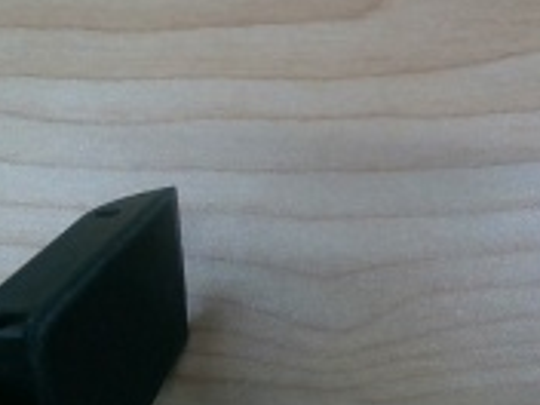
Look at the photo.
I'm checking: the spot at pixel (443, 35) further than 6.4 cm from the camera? yes
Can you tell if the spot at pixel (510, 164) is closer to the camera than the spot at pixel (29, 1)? yes
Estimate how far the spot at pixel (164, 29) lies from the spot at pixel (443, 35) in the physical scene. approximately 5.4 cm
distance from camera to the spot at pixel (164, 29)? approximately 13.4 cm
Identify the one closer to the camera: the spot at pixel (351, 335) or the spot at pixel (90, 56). the spot at pixel (351, 335)
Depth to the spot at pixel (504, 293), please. approximately 10.0 cm
